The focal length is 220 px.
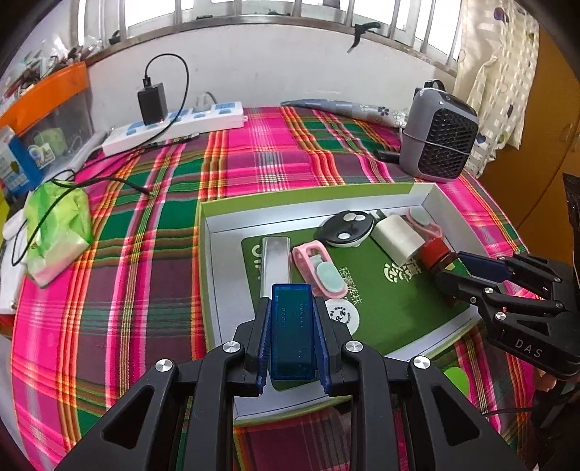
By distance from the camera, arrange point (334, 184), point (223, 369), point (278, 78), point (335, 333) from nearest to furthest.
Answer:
point (223, 369) → point (335, 333) → point (334, 184) → point (278, 78)

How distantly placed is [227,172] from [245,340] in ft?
0.65

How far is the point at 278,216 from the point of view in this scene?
0.18 m

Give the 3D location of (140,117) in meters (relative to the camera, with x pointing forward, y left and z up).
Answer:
(0.402, 0.376, 0.327)

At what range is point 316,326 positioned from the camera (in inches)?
3.70

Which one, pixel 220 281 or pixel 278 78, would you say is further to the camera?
pixel 278 78

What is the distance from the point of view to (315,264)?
14.8cm

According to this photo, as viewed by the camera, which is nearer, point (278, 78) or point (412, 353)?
point (412, 353)

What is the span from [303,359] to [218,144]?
0.28m

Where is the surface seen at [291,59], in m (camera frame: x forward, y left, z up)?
(0.404, -0.007, 0.455)

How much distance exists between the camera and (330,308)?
129mm

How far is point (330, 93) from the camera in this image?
1.626 ft

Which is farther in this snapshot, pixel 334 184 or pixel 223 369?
pixel 334 184

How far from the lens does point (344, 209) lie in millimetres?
198

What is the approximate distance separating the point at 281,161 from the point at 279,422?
0.824 ft

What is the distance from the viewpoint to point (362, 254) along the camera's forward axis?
179 millimetres

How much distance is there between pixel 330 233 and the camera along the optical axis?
0.17m

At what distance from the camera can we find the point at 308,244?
6.15 inches

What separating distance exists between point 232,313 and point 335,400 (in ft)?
0.28

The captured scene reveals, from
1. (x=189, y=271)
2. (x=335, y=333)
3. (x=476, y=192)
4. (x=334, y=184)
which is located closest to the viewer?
(x=335, y=333)

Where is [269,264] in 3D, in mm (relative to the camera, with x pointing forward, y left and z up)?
(155, 14, -12)

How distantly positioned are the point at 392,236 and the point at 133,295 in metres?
0.21

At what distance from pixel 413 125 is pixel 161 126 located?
36.1 cm
